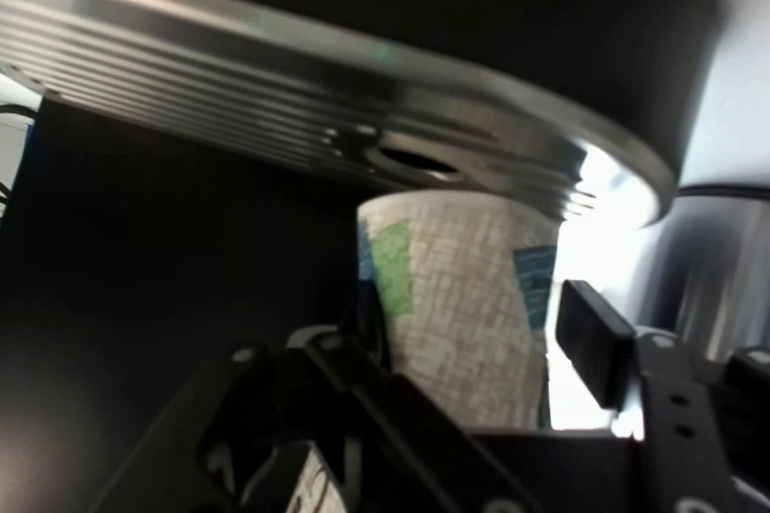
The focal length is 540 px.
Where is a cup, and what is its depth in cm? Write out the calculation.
Pixel: (455, 271)
Endpoints: (359, 303), (546, 313)
Apparent size = sqrt((546 - 359)^2 + (313 - 303)^2) = 187 px
Real size ≈ 5.3 cm
Depth = focal length * real size / apparent size = 540 * 5.3 / 187 = 15.3 cm
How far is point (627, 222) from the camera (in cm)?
13.6
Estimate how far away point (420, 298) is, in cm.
14.6
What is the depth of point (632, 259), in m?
0.244
